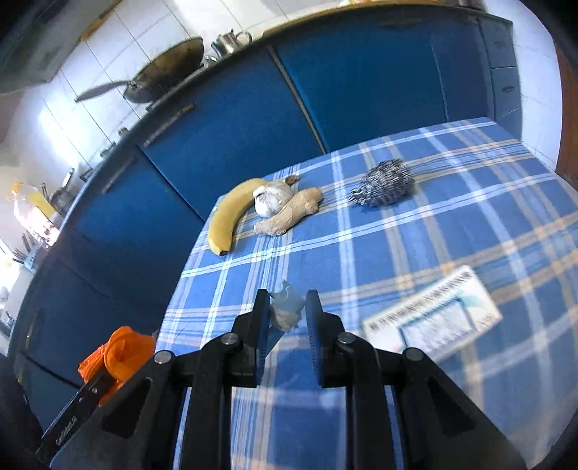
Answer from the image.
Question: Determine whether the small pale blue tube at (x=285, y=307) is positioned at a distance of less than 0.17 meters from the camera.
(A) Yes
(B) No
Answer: (A)

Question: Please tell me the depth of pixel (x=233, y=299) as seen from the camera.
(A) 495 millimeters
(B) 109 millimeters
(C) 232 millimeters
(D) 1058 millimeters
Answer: (C)

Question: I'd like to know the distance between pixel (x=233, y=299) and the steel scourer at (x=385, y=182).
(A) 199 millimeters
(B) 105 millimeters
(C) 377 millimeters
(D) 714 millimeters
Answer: (A)

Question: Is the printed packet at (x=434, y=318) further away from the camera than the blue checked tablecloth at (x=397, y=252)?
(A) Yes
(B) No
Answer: (B)

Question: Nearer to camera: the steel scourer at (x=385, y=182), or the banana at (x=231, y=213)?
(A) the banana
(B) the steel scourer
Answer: (B)

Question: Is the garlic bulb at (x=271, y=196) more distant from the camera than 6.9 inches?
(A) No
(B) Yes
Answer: (B)

